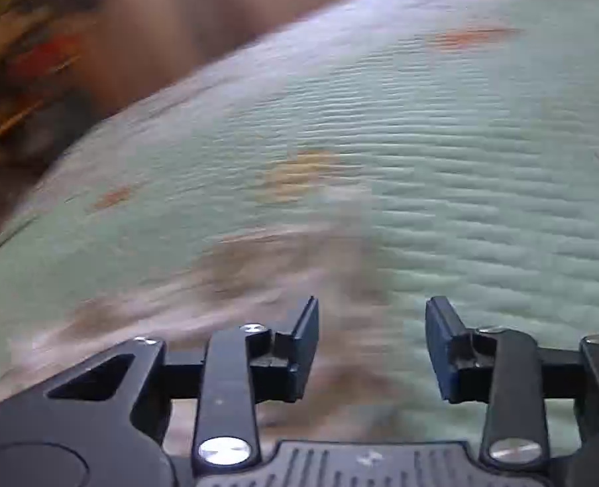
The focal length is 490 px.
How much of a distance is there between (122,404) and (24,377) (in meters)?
0.457

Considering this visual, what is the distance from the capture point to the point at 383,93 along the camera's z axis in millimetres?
562

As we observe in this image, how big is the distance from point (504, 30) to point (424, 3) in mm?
383

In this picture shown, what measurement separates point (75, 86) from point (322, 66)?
5.547ft

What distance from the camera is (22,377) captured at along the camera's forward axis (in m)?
0.438

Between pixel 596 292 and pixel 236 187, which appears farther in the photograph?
pixel 236 187

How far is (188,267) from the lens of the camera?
1.470 feet

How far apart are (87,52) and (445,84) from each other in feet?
6.474

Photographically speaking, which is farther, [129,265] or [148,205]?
[148,205]

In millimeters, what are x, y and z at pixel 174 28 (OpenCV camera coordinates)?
(-595, -954, 2059)

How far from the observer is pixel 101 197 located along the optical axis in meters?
0.838

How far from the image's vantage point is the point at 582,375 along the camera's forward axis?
77 mm

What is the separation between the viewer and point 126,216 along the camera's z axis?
0.675 metres

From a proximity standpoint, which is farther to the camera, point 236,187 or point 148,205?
point 148,205

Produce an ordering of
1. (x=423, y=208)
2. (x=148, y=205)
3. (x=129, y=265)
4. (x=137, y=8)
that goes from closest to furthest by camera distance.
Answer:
(x=423, y=208) < (x=129, y=265) < (x=148, y=205) < (x=137, y=8)

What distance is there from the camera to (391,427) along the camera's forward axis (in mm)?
201

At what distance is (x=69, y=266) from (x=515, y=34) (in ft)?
2.147

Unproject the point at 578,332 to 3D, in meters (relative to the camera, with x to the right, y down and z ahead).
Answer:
(0.125, 0.044, 0.199)

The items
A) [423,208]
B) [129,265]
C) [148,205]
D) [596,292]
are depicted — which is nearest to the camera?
[596,292]

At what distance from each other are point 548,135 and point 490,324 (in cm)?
18.1

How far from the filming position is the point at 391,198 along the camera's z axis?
1.216ft

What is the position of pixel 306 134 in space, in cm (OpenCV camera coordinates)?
(0.7, -12.8, 57.7)

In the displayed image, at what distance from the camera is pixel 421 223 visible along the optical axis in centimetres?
32.7
